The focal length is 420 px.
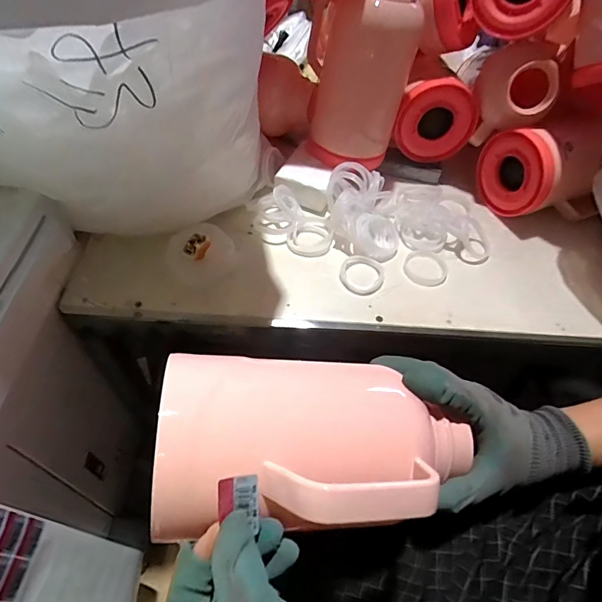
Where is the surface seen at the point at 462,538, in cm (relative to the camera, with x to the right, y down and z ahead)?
(14.6, 21.6, 38.3)

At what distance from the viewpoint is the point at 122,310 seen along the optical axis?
55.3cm

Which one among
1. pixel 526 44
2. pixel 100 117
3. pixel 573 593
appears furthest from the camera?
pixel 526 44

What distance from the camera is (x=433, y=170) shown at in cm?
77.8

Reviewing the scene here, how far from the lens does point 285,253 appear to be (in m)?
0.64

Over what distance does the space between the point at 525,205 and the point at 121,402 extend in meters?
0.79

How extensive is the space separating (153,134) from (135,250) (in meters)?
0.23

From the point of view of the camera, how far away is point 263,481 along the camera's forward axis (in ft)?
0.90

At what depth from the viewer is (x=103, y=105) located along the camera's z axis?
0.35 metres

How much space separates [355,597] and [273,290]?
0.36 m

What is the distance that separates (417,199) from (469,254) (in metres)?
0.13

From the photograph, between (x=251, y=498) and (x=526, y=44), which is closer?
(x=251, y=498)

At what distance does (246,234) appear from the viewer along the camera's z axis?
65.3 centimetres

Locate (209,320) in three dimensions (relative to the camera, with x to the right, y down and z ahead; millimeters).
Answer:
(-122, 26, 565)

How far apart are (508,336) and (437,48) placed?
0.53m

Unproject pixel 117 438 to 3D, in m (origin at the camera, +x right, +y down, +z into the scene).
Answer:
(-0.340, 0.256, 0.785)

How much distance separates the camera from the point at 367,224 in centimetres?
67.1

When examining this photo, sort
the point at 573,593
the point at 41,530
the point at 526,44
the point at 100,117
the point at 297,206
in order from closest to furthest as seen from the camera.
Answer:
the point at 573,593 → the point at 100,117 → the point at 41,530 → the point at 297,206 → the point at 526,44

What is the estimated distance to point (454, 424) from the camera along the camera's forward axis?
35.5 centimetres

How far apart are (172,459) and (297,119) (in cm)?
63.9

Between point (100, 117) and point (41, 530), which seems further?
point (41, 530)

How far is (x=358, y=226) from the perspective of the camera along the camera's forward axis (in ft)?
2.08
